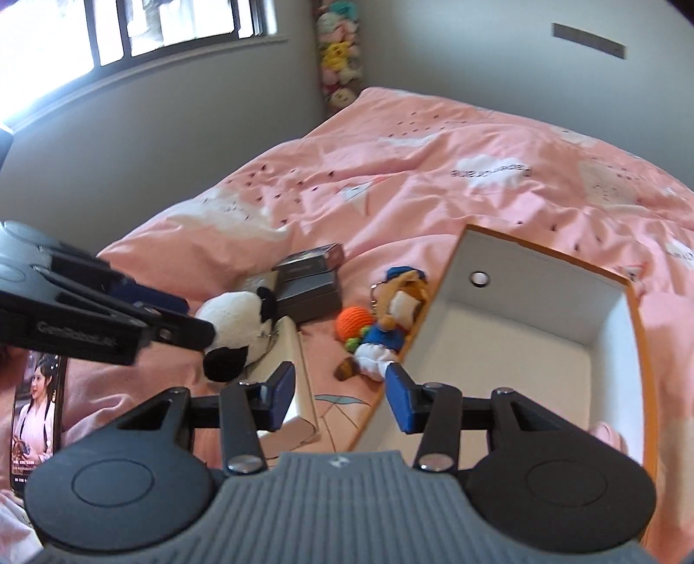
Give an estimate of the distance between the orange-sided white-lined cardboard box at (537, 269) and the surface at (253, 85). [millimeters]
1737 mm
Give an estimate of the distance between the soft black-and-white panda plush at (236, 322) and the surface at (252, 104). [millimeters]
1651 mm
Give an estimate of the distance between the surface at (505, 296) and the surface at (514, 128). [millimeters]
536 mm
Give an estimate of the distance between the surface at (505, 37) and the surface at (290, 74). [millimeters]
1297 mm
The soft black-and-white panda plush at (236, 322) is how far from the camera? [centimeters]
30.2 cm
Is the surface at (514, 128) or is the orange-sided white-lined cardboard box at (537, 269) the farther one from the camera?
the surface at (514, 128)
